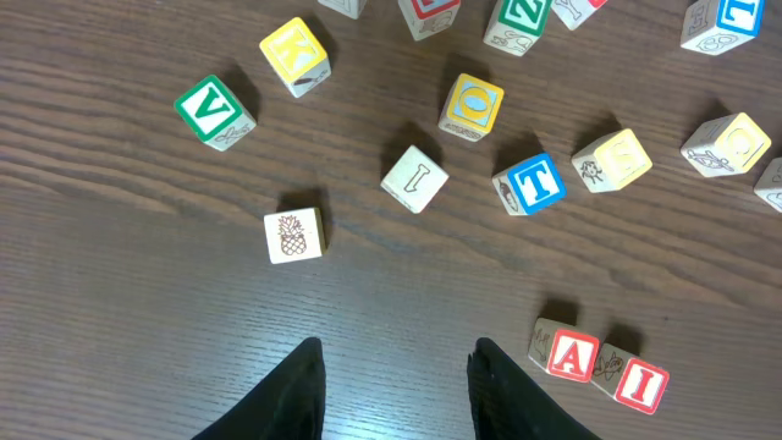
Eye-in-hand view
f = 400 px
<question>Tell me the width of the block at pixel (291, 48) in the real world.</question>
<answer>0.031 m</answer>
